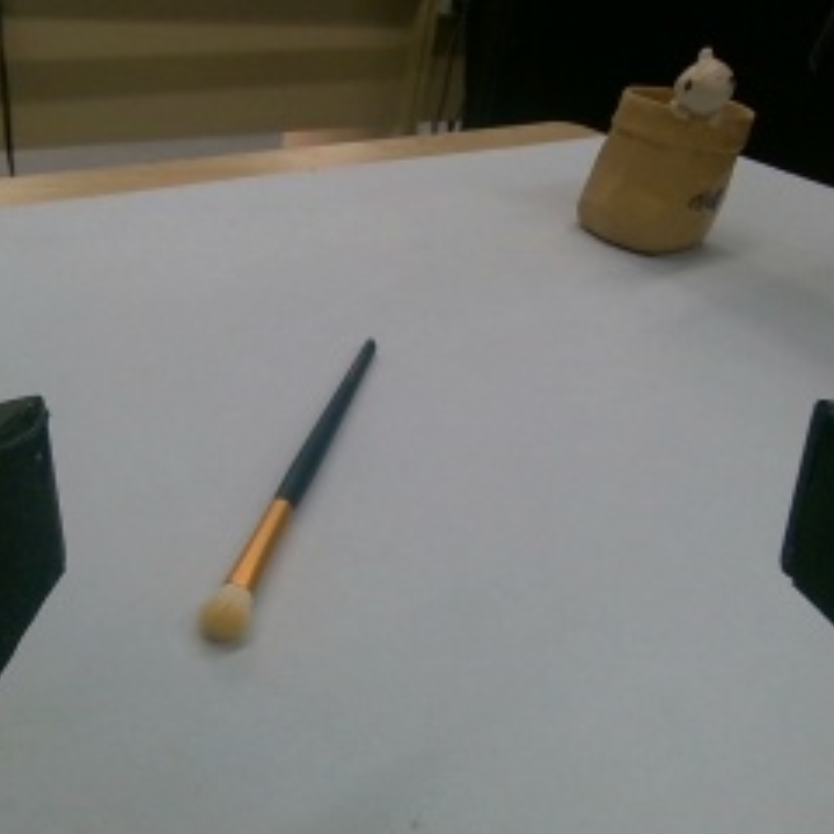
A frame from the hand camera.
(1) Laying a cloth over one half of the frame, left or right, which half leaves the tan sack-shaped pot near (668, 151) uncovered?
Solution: left
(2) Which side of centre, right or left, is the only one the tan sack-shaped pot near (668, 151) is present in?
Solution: right
